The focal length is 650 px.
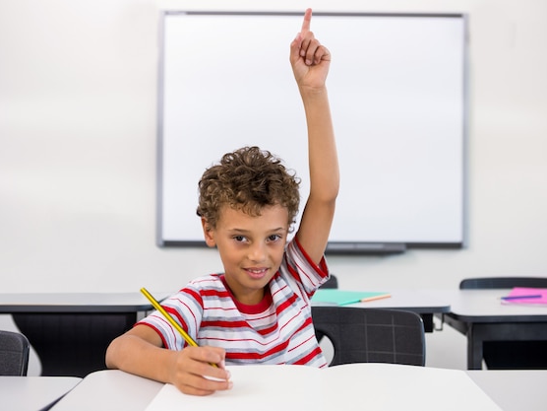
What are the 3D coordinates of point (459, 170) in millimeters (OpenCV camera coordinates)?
(1047, -199, 3650)

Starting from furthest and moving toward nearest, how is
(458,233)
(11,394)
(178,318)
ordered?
(458,233)
(178,318)
(11,394)

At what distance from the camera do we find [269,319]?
49.9 inches

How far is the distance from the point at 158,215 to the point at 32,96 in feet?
3.29

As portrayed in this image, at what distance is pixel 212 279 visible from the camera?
1269 mm

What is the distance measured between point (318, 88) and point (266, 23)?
2.54 meters

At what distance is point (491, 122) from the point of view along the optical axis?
3.68 metres

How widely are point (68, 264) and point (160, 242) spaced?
21.7 inches

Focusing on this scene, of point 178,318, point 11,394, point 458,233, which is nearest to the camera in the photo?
point 11,394

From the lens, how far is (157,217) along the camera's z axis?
364 cm

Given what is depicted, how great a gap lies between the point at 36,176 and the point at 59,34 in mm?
823

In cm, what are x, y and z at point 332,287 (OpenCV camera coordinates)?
(25, 35, 277)

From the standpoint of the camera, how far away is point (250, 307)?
4.18 feet

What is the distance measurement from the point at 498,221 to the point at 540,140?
20.4 inches

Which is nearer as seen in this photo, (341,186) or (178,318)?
(178,318)

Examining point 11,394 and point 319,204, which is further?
point 319,204

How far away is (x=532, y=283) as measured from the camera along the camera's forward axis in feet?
9.08

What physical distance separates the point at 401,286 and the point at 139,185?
1.59 meters

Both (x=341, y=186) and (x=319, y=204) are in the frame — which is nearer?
(x=319, y=204)

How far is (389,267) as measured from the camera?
12.1ft

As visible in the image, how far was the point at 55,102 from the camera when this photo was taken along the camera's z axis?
371 cm

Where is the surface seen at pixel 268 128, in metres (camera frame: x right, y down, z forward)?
(-0.03, -0.43, 3.68)

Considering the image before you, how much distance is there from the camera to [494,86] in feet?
12.1
